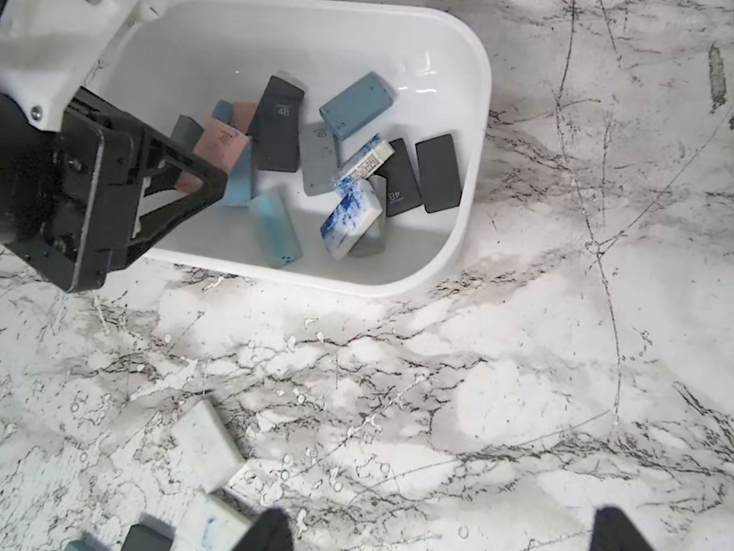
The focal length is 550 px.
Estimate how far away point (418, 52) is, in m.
0.35
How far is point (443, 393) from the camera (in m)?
0.32
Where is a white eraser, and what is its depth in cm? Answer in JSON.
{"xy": [207, 445], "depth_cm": 32.4}
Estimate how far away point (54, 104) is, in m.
0.21
